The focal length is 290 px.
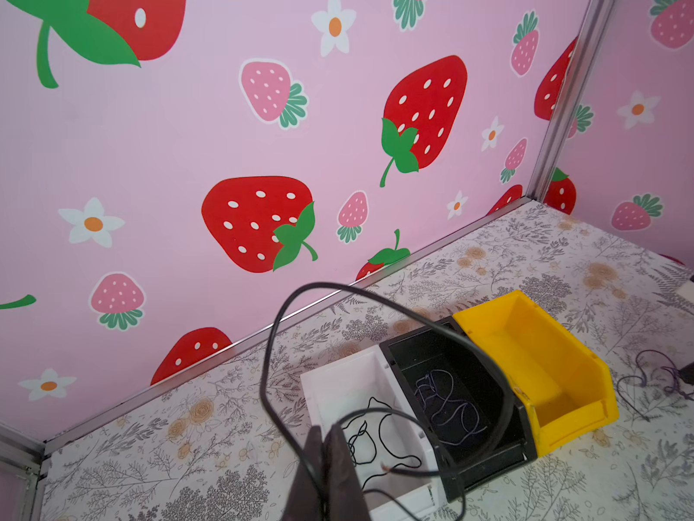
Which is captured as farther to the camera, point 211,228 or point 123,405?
point 123,405

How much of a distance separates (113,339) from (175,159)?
28.8cm

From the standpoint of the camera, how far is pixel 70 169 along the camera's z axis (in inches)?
12.49

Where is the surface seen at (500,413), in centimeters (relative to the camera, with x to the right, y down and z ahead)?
(19.1, 18.0, 37.1)

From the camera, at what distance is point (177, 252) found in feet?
1.384

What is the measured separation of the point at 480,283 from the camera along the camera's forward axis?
1.888 feet

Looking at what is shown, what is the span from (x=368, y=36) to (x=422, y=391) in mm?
482

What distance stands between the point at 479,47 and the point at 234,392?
0.679 m

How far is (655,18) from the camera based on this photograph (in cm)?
54.4

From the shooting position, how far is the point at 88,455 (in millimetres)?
417

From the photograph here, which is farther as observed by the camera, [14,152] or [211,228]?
[211,228]

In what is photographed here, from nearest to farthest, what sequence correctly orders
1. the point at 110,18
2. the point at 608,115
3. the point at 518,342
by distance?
1. the point at 110,18
2. the point at 518,342
3. the point at 608,115

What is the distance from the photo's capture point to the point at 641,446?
0.368 m

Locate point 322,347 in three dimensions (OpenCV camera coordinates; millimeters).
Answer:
(-46, 145, 512)

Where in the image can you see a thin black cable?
[328,284]

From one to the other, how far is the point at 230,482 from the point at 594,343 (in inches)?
22.32

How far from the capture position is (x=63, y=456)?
0.421m

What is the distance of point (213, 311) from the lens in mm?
501
